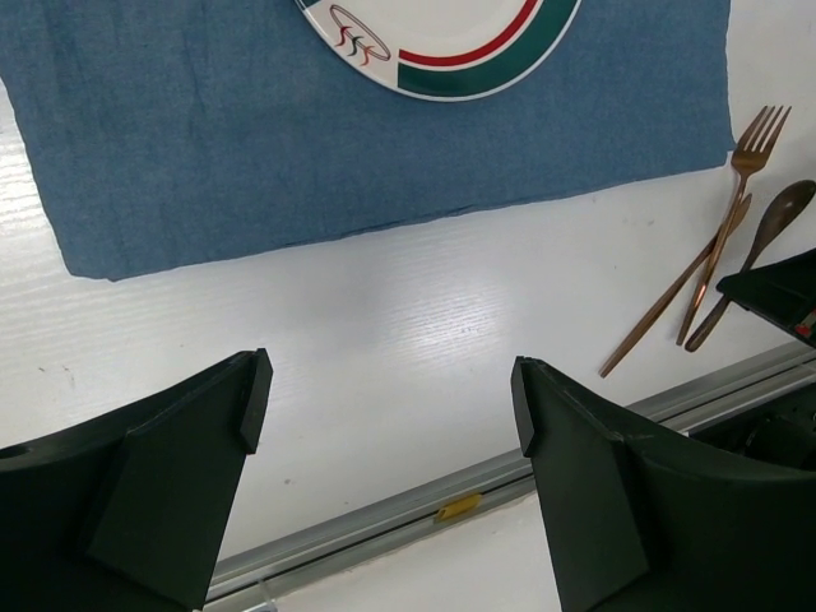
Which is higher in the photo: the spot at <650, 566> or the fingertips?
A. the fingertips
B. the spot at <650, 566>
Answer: A.
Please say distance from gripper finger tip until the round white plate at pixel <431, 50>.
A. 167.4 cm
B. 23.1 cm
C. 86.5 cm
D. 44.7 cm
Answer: B.
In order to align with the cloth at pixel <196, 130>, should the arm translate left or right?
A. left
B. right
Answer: A.
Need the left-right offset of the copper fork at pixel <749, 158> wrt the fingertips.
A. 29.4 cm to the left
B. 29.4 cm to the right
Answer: B.
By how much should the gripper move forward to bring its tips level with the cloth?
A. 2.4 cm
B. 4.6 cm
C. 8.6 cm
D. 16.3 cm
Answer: D.
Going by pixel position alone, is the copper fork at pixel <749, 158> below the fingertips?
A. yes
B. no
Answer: B.
